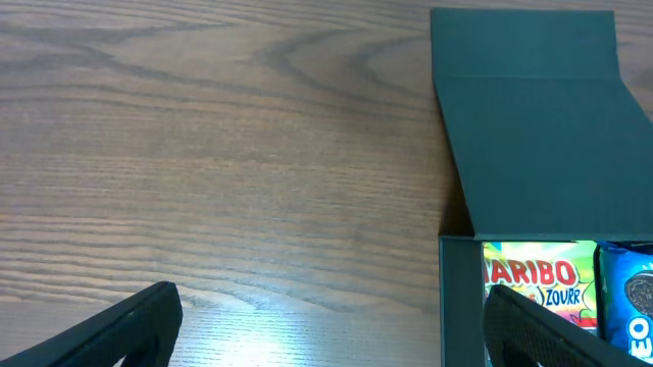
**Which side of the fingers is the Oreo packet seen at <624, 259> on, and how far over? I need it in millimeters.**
258 right

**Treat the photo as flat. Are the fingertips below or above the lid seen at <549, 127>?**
below

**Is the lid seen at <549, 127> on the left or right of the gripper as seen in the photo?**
right

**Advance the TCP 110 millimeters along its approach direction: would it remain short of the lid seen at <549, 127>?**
yes

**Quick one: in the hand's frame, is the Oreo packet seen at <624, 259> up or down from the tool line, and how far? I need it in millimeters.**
113 down

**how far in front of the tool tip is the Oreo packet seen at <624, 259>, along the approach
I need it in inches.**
6.2

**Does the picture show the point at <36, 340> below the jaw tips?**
yes

